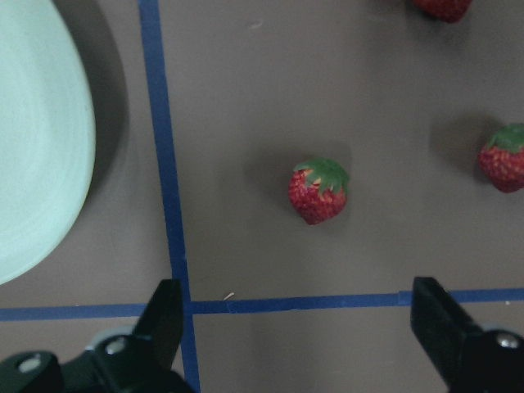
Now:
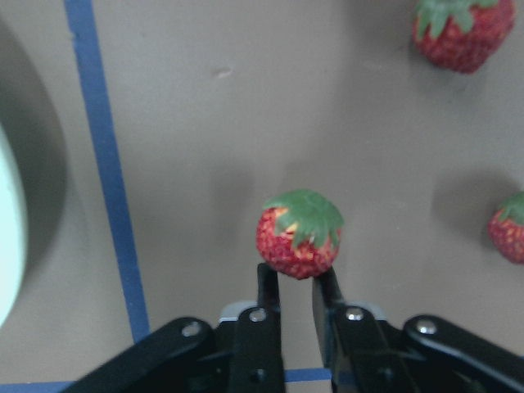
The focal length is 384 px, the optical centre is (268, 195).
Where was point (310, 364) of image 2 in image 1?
[325, 293]
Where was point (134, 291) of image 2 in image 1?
[175, 219]
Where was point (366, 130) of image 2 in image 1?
[371, 73]
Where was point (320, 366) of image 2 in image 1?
[334, 295]
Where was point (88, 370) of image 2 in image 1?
[132, 294]
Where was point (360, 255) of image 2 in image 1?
[368, 187]
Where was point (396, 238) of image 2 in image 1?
[399, 172]
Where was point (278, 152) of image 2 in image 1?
[299, 93]
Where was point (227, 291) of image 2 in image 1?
[253, 219]
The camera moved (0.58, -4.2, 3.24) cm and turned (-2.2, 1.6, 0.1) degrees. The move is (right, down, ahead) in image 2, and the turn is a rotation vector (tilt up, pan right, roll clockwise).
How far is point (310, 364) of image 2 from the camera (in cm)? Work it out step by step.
Match in image 1: (325, 293)
Lens distortion: small
Without the rotation = (325, 293) rotated by (2.2, -1.6, -0.1) degrees = (314, 277)
Parallax in y = 277 - 364 = -87 px
Pixels from centre = 277 - 195 = 82 px
Depth = (focal length × move down - pixels from centre × move ahead) / parallax = (384 × (-4.2) - 82 × 3.24) / (-87) = (-1612.8 - 265.68) / (-87) = -1878.48 / (-87) = 21.6 cm
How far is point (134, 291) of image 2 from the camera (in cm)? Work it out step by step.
Match in image 1: (175, 219)
Lens distortion: small
Without the rotation = (175, 219) rotated by (2.2, -1.6, -0.1) degrees = (164, 205)
Parallax in y = 205 - 291 = -86 px
Pixels from centre = 205 - 195 = 10 px
Depth = (focal length × move down - pixels from centre × move ahead) / parallax = (384 × (-4.2) - 10 × 3.24) / (-86) = (-1612.8 - 32.4) / (-86) = -1645.2 / (-86) = 19.1 cm
